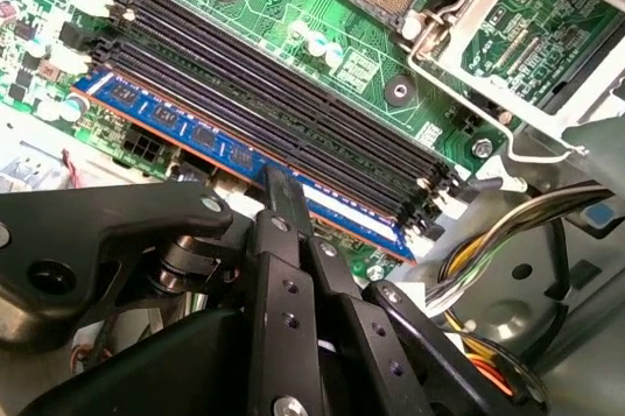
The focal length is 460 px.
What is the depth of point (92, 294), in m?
0.071
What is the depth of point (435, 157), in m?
0.183
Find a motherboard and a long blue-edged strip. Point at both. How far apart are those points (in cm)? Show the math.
Motherboard: pixel (196, 53), depth ≈ 16.4 cm
Long blue-edged strip: pixel (176, 125), depth ≈ 15.6 cm
Gap across the image ≈ 2.8 cm
Depth gap = 16.4 - 15.6 = 0.8 cm
Total distance = √(gap across the image² + depth gap²) = √(2.8² + 0.8²) = 2.9 cm
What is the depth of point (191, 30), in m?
0.160
